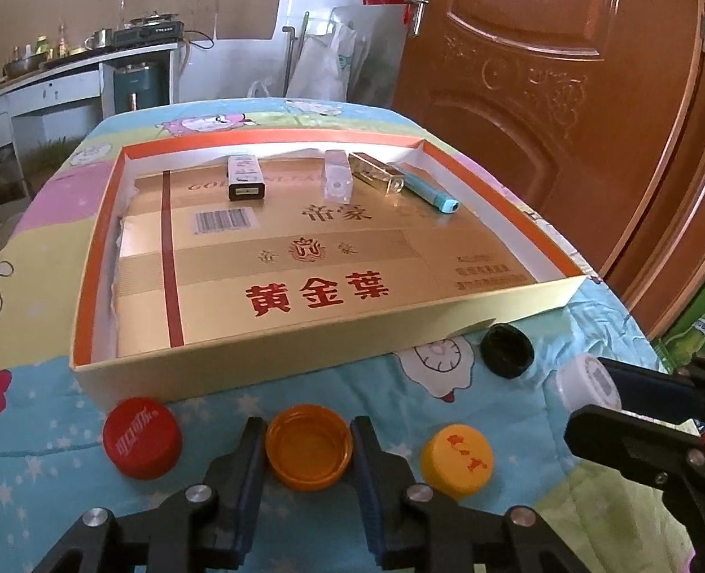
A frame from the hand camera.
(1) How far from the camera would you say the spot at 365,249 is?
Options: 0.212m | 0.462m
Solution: 0.212m
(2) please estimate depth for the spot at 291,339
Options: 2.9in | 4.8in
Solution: 4.8in
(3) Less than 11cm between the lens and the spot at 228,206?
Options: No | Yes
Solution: No
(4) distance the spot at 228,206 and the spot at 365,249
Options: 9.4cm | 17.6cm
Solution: 9.4cm
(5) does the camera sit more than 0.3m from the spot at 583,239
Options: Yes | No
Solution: Yes
